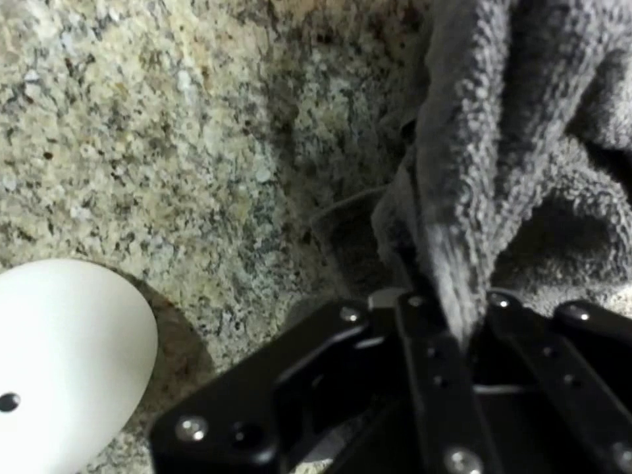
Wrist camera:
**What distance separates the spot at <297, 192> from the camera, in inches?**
Roughly 12.9 in from the viewpoint.

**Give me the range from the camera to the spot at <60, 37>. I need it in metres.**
About 0.290 m from the camera.

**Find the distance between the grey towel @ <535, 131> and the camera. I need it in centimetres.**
It's about 12.6 cm away.

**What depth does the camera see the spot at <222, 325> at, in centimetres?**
Estimated at 36.3 cm.

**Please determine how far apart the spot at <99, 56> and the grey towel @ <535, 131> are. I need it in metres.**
Around 0.263 m.

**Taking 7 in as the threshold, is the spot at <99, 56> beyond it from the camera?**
Yep

